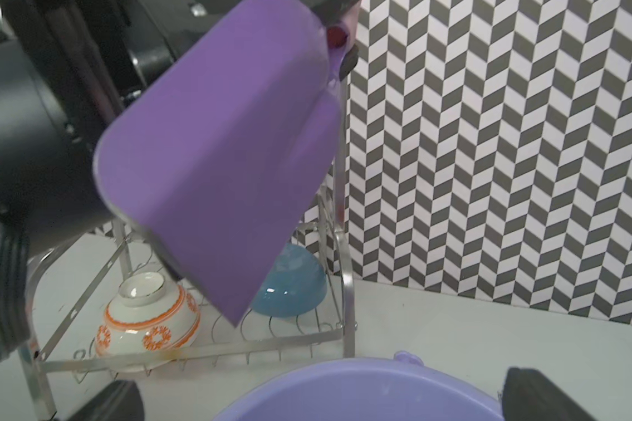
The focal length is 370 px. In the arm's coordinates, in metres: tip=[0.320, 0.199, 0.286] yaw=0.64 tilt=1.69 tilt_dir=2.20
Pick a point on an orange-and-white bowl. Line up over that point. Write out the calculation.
Orange-and-white bowl: at (148, 323)
Where the gripper would land: below the picture
Error right in the picture ≈ -0.166 m
Error up in the picture ≈ 0.242 m
Picture right, in the arm's axes = (cos(yaw), sin(yaw)) = (cos(0.64), sin(0.64)) = (0.802, 0.597)
Picture up, in the arm's axes = (-sin(yaw), cos(yaw)) = (-0.597, 0.802)
Move = error right * picture right + error up * picture up = -0.166 * (0.802, 0.597) + 0.242 * (-0.597, 0.802) = (-0.278, 0.095) m
Target = tip + move = (0.320, 0.199) + (-0.278, 0.095) = (0.042, 0.294) m
Length of the move = sqrt((-0.278)^2 + 0.095^2) = 0.294 m
Already lined up (within 0.02 m)? 0.294 >= 0.02, so no
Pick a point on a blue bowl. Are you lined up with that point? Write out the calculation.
Blue bowl: at (290, 284)
Where the gripper would land: below the picture
Error right in the picture ≈ -0.020 m
Error up in the picture ≈ 0.317 m
Picture right, in the arm's axes = (cos(yaw), sin(yaw)) = (cos(0.64), sin(0.64)) = (0.802, 0.597)
Picture up, in the arm's axes = (-sin(yaw), cos(yaw)) = (-0.597, 0.802)
Move = error right * picture right + error up * picture up = -0.020 * (0.802, 0.597) + 0.317 * (-0.597, 0.802) = (-0.205, 0.242) m
Target = tip + move = (0.320, 0.199) + (-0.205, 0.242) = (0.115, 0.441) m
Length of the move = sqrt((-0.205)^2 + 0.242^2) = 0.317 m
Lined up (within 0.02 m)? 0.317 >= 0.02, so no
